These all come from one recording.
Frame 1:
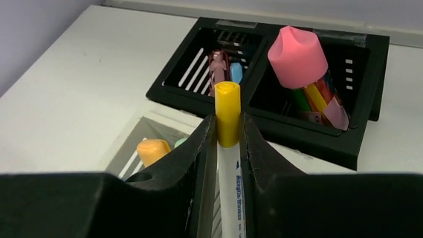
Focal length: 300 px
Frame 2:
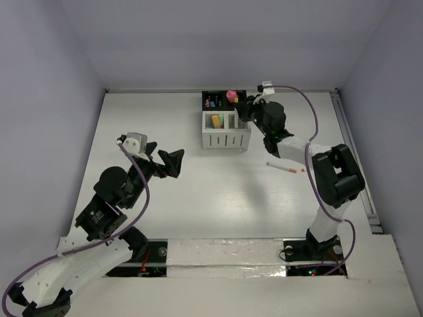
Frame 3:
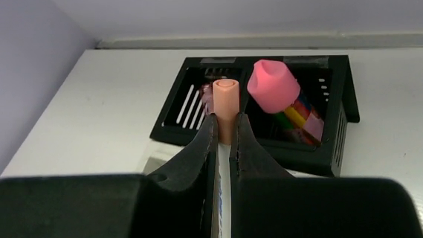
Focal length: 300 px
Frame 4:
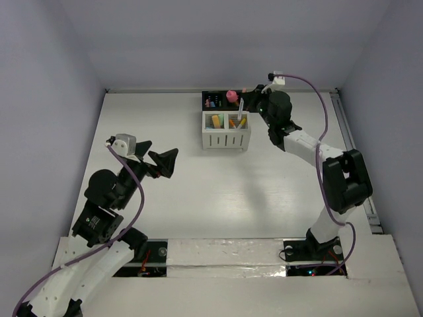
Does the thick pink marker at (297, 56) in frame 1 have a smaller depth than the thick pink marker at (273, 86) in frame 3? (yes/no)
yes
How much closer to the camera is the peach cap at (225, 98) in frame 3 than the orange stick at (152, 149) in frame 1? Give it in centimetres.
7.8 centimetres
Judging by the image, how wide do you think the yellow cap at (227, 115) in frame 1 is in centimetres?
1.1 centimetres
